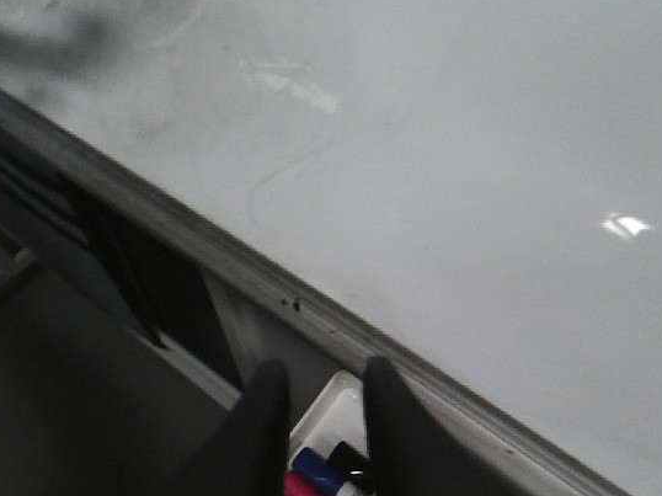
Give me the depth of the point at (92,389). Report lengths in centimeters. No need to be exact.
110 centimeters
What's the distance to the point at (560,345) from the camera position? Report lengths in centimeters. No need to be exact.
21 centimeters
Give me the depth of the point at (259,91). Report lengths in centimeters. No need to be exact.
26 centimeters
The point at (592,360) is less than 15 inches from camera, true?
Yes
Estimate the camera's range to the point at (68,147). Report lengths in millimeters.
298 millimeters
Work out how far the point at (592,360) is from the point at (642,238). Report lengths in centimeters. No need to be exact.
4 centimeters
